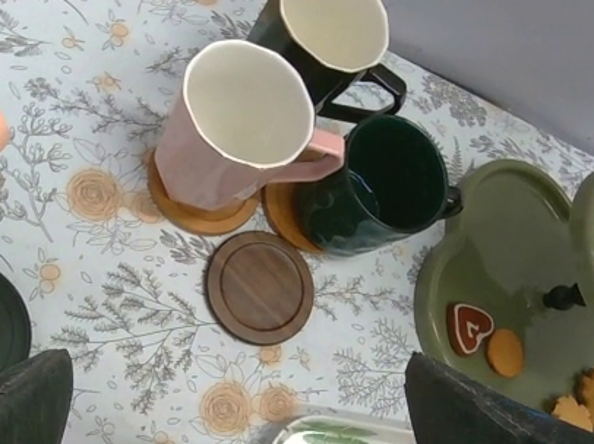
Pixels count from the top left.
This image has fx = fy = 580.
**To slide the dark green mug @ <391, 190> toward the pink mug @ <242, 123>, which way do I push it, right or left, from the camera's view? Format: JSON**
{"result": "left"}

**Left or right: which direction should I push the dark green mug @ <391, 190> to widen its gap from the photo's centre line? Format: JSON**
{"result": "right"}

